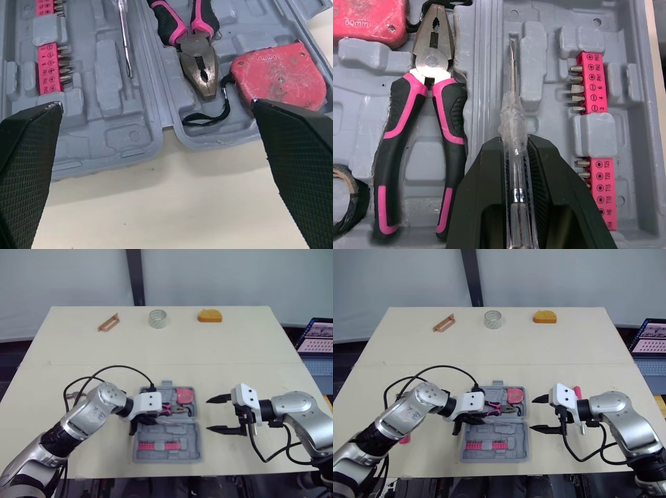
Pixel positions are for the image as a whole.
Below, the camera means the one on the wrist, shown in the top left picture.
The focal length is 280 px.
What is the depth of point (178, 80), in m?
0.205
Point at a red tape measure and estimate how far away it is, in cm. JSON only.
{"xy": [278, 75], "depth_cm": 19.7}
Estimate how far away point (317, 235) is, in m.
0.067
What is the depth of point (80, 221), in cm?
19.2
